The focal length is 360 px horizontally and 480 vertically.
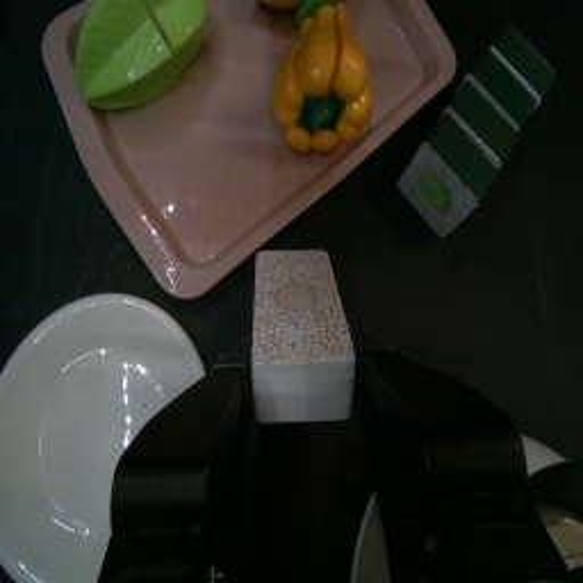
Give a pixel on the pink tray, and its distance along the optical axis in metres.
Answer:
(217,194), 0.189 metres

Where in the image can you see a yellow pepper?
[324, 74]

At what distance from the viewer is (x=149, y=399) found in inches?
6.22

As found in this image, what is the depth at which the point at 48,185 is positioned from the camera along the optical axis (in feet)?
0.60

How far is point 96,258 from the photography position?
17.7cm

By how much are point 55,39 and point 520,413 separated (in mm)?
285

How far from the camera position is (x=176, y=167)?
0.19 metres

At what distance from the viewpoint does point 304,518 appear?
167 millimetres

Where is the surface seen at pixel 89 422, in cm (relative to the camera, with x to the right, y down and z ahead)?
(-8.8, 4.2, 15.4)

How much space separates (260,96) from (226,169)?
0.131 feet

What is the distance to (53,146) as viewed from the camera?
7.36 inches

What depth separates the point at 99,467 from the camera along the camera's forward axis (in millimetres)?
151

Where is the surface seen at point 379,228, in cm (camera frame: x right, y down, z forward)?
(4.8, -2.7, 20.0)

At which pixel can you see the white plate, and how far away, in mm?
(87, 438), 153 mm

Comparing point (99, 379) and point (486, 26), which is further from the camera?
point (486, 26)

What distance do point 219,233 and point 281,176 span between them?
4.1 centimetres

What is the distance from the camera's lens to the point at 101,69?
0.551 ft

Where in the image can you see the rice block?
[304, 338]

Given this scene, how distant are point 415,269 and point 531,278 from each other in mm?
72

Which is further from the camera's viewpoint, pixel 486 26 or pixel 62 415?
pixel 486 26
